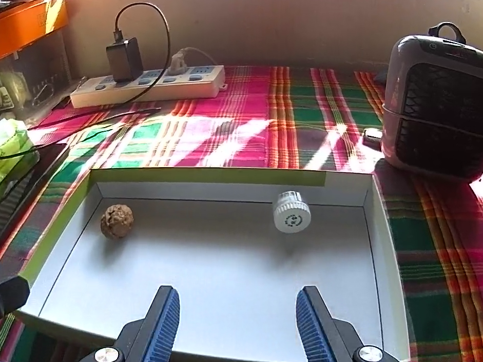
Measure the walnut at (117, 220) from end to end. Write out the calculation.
Actual size ≈ 2.6 cm
Edge pixels: (117, 204), (117, 238)
Size in the image = 238 - 204 = 34 px
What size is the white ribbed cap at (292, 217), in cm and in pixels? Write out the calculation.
Actual size ≈ 3.0 cm
Edge pixels: (292, 191), (292, 233)
Size in the image = 233 - 191 = 42 px
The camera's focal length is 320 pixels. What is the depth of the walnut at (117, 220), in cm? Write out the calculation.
Depth = focal length * actual size / size in the image = 320 * 2.6 / 34 = 24.5 cm
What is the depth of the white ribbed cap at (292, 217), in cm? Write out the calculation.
Depth = focal length * actual size / size in the image = 320 * 3.0 / 42 = 22.9 cm
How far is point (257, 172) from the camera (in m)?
0.24
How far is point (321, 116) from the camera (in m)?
0.37
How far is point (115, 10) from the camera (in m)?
0.49
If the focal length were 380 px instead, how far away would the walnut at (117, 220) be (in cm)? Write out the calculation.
Depth = focal length * actual size / size in the image = 380 * 2.6 / 34 = 29.1 cm
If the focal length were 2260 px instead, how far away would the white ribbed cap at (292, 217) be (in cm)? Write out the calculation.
Depth = focal length * actual size / size in the image = 2260 * 3.0 / 42 = 161.4 cm
